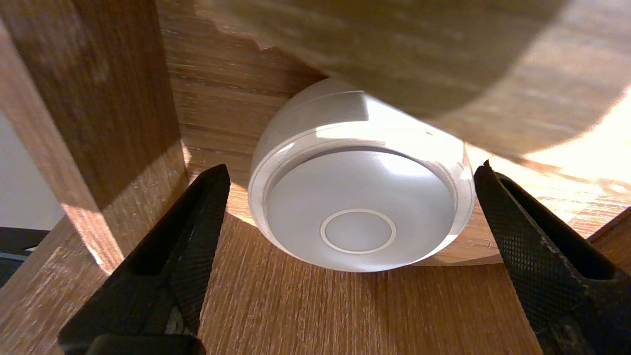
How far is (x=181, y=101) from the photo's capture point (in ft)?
0.490

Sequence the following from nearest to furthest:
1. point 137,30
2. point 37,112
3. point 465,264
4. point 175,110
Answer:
1. point 37,112
2. point 137,30
3. point 175,110
4. point 465,264

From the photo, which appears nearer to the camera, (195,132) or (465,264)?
(195,132)

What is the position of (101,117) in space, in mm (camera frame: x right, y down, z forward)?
(-70, -20, 103)

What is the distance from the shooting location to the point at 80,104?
92 mm

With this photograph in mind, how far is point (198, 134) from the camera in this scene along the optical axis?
16.2 centimetres

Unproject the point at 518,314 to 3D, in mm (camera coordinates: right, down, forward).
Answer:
(122, 82, 194)

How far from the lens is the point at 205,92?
0.146 meters

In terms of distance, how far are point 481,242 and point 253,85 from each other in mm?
169

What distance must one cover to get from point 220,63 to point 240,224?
0.343 feet

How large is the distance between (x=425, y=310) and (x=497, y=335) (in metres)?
0.042

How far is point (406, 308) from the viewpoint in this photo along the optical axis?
206 mm

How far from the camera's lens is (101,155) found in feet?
0.349

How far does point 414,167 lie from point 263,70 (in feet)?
0.265

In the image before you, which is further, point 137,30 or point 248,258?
point 248,258

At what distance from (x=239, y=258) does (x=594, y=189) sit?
198 millimetres

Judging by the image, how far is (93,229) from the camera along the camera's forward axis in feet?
0.384

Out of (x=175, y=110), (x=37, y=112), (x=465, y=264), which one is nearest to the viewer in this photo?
(x=37, y=112)

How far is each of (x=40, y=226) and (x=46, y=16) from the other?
0.270m

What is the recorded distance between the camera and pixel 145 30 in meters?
0.117

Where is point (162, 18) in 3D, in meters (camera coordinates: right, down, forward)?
(-0.061, -0.063, 0.124)

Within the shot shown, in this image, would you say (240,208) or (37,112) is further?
(240,208)

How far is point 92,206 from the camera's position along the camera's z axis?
0.354 ft
